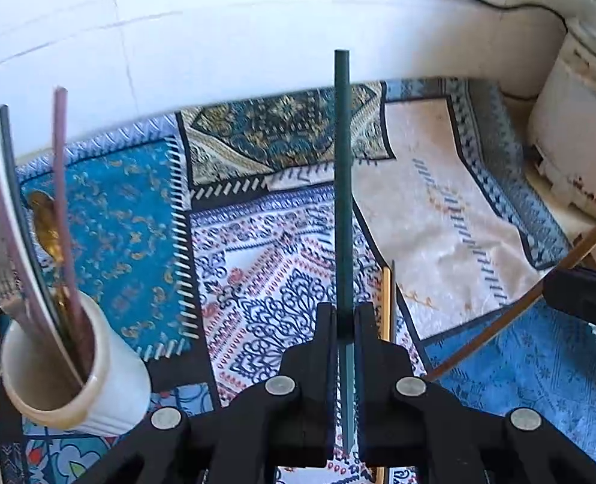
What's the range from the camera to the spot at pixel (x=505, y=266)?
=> 331 mm
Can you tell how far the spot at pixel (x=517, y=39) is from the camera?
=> 374 mm
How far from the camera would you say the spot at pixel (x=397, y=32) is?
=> 353 mm
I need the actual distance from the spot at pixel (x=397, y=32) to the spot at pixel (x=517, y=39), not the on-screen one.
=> 187 mm
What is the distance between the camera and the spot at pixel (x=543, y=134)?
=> 385 mm
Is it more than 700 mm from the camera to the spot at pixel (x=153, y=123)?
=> no
